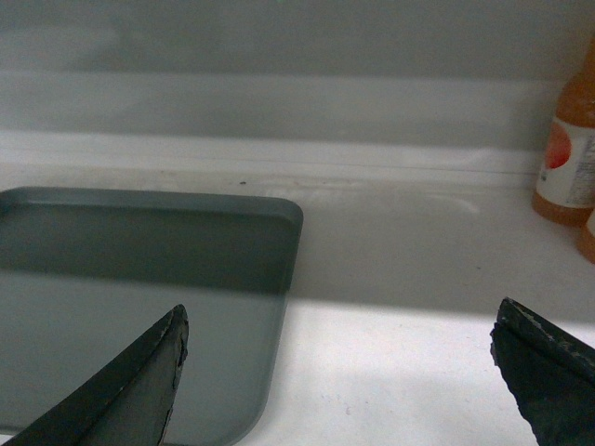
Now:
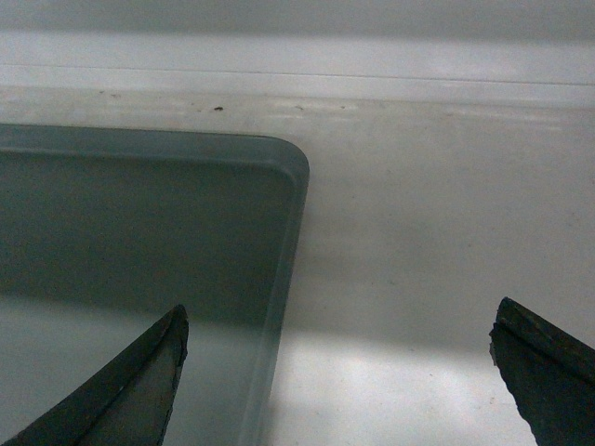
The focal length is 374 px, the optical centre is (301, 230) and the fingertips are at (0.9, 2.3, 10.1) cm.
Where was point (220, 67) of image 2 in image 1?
[245, 157]
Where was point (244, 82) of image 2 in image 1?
[260, 166]
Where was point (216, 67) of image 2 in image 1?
[242, 157]
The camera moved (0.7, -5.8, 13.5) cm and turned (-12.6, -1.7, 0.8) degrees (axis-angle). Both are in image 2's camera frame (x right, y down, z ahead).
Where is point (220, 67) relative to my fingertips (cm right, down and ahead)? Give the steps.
In image 1: (245, 157)
Lens distortion: small
With the camera's turn undone = (245, 157) rotated by (12.6, 1.7, -0.8) degrees = (251, 68)
Parallax in x = 251 − 220 = 31 px
Pixels from centre = 251 − 301 = -50 px
Depth = (focal length × move right − pixels from centre × move ahead) / parallax = (374 × 0.7 − (-50) × 13.5) / 31 = (261.8 − (-675)) / 31 = 936.8 / 31 = 30.2 cm
Right of the camera ≈ -6.6 cm
Down from the camera ≈ -13.3 cm
Offset = (right, down, depth) − fingertips = (-6.6, -13.3, 30.2) − (0.9, 2.3, 10.1) = (-7.5, -15.6, 20.1) cm
Between the fingers? no
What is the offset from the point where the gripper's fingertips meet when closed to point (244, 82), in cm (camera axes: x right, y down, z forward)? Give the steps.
In image 1: (260, 166)
Lens distortion: small
With the camera's turn undone = (260, 166) rotated by (12.6, 1.7, -0.8) degrees = (267, 77)
Parallax in x = 267 − 244 = 23 px
Pixels from centre = 267 − 301 = -34 px
Depth = (focal length × move right − pixels from centre × move ahead) / parallax = (374 × 0.7 − (-34) × 13.5) / 23 = (261.8 − (-459)) / 23 = 720.8 / 23 = 31.3 cm
Right of the camera = (x − centre x) × depth / focal length = (244 − 301) × 31.3 / 374 = -4.8 cm
Down from the camera = (y − centre y) × depth / focal length = (82 − 230) × 31.3 / 374 = -12.4 cm
Offset = (right, down, depth) − fingertips = (-4.8, -12.4, 31.3) − (0.9, 2.3, 10.1) = (-5.7, -14.7, 21.2) cm
Between the fingers? no
